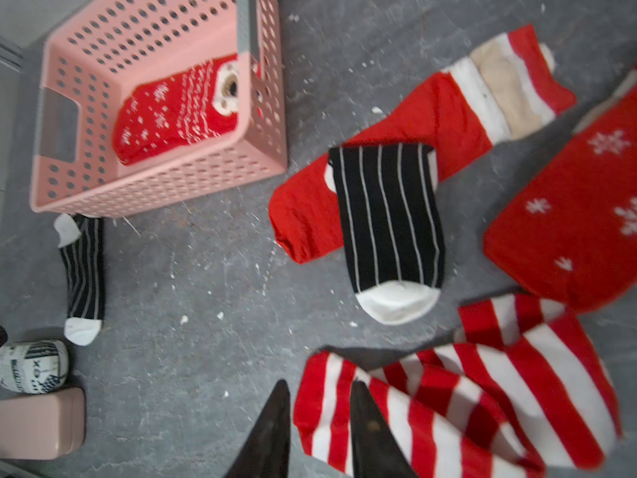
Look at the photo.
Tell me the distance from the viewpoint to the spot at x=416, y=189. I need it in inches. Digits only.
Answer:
7.5
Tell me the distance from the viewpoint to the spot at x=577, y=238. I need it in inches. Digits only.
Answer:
6.5
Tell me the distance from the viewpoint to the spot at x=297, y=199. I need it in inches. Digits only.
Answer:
10.0
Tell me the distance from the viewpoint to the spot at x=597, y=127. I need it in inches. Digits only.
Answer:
6.2
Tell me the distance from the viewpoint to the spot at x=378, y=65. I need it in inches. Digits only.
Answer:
9.7
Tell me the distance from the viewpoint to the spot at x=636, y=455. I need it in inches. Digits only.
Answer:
6.2
